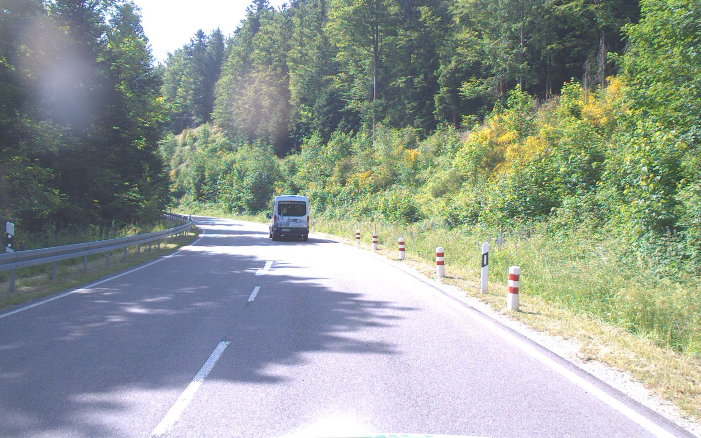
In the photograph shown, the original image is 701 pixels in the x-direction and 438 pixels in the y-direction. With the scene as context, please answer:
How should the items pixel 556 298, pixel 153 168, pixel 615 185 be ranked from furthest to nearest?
pixel 153 168
pixel 615 185
pixel 556 298

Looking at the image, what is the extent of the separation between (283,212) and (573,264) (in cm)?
2088

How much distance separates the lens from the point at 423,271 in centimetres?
1597

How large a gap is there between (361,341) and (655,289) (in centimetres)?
455

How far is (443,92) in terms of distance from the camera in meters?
67.8

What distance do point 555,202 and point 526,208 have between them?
3.46ft

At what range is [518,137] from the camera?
141 feet

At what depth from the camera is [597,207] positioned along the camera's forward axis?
716 inches

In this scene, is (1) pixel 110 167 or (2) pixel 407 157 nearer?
(1) pixel 110 167

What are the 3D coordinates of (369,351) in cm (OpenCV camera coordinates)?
(16, 151, 687)

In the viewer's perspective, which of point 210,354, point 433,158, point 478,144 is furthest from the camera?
point 433,158

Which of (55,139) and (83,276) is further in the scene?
(55,139)

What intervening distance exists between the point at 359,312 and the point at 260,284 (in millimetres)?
4277

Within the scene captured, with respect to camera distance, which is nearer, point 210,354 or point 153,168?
point 210,354

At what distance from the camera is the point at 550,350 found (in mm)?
6818

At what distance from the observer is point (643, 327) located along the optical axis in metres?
8.81

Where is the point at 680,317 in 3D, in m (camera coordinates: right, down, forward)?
(4.73, 1.42, 8.59)

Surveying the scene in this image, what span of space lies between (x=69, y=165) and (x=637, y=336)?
1206 inches

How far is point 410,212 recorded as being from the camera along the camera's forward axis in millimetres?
35288

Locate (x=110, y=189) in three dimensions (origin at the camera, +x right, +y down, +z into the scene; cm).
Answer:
(-1544, -158, 3698)

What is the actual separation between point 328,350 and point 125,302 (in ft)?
16.9

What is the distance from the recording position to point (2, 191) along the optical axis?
2665 centimetres

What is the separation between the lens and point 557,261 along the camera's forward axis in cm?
1364
